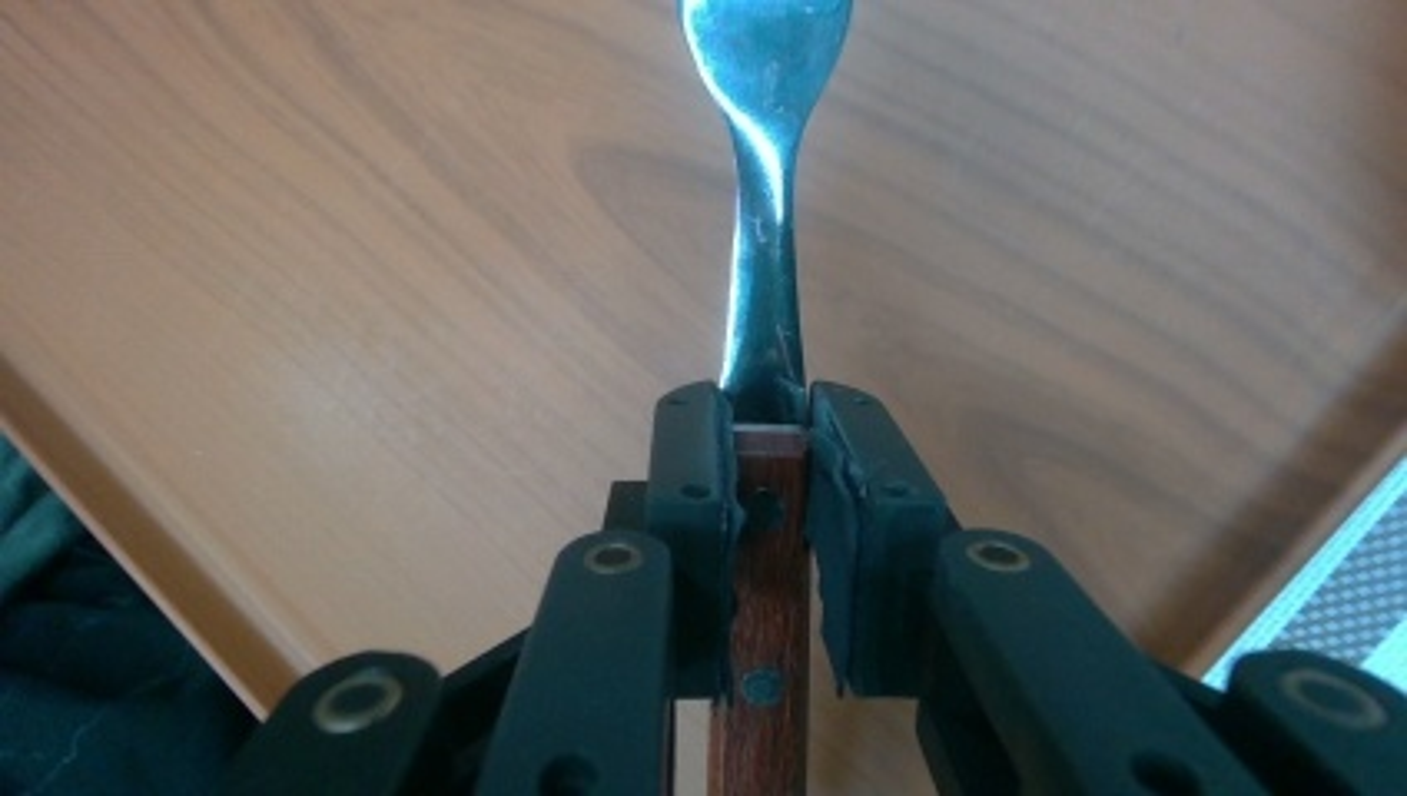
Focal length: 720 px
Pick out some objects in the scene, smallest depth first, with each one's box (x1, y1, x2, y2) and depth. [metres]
- gray mesh object: [1205, 458, 1407, 690], 0.121 m
- dark teal fabric: [0, 438, 252, 796], 0.245 m

